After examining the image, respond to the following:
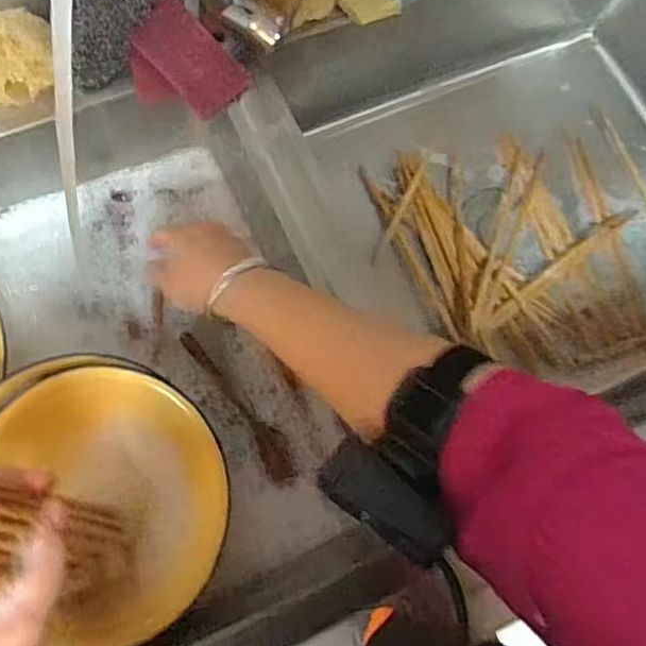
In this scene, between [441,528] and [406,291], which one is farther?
[406,291]

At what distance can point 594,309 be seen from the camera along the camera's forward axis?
75.0cm

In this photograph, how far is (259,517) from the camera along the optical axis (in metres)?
0.59

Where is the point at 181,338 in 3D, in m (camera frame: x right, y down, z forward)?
(-0.143, 0.015, 0.622)

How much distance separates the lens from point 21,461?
0.50 m

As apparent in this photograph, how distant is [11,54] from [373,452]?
15.94 inches

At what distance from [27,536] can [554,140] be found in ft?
2.42

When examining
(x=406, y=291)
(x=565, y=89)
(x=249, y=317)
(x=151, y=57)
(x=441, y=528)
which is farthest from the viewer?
(x=565, y=89)

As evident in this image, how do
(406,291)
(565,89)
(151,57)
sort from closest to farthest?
(151,57)
(406,291)
(565,89)

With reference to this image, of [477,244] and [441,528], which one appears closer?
[441,528]

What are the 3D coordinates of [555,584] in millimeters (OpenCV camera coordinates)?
(89, 101, 285)

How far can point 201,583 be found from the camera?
0.49 metres

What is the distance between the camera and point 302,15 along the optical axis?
1.763 ft

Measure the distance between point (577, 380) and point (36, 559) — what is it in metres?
0.57

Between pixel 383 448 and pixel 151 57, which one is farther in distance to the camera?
pixel 151 57

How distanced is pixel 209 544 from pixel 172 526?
0.03 meters

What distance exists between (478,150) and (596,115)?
166mm

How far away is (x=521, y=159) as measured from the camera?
0.79 meters

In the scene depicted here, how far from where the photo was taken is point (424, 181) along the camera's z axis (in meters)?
0.73

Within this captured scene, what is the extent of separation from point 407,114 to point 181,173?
0.943 ft

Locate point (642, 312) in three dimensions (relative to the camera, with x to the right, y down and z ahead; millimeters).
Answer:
(342, -17, 753)

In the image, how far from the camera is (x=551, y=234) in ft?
2.53

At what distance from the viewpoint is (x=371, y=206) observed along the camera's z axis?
29.80 inches
